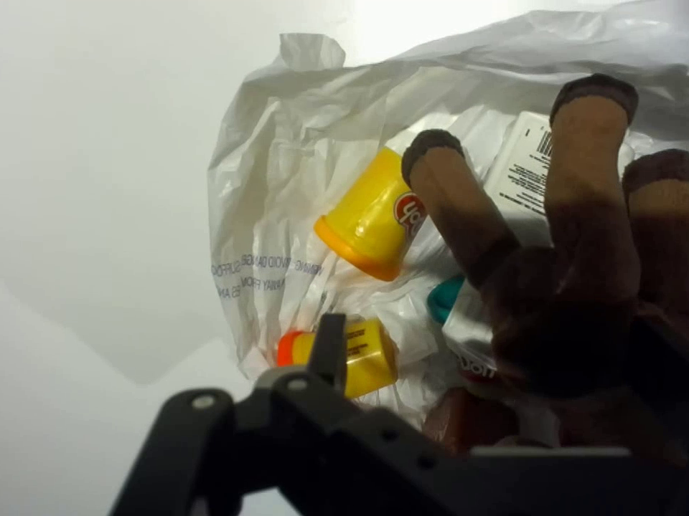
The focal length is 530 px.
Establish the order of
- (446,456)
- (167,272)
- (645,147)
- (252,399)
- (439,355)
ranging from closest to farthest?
(446,456)
(252,399)
(645,147)
(439,355)
(167,272)

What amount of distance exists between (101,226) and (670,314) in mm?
329

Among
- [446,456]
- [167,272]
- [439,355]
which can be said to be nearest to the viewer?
[446,456]

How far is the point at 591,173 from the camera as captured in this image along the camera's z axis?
0.147 meters

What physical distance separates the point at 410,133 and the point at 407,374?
138mm

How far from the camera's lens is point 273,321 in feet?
0.984

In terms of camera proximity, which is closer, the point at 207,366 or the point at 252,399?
the point at 252,399

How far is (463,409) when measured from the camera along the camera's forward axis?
27.7cm

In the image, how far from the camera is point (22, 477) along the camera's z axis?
438 millimetres

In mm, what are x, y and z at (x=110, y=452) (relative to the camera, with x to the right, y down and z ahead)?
(-172, 144, 405)

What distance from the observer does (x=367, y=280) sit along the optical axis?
0.286 metres

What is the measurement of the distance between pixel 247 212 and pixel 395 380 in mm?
121

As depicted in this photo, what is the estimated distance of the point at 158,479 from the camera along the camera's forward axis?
8.9cm

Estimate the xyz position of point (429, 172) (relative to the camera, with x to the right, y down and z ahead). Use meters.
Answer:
(0.032, -0.032, 0.197)

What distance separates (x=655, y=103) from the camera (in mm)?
239

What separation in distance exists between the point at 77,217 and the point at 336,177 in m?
0.188

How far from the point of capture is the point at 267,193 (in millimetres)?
282

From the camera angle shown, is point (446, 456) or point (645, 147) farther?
point (645, 147)

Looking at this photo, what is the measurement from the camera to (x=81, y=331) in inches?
15.09

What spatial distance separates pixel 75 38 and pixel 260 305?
0.197 meters

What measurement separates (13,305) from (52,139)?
0.419ft

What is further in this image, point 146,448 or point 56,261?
point 56,261

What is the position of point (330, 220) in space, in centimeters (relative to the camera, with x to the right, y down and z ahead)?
(-0.7, -1.9, 26.3)
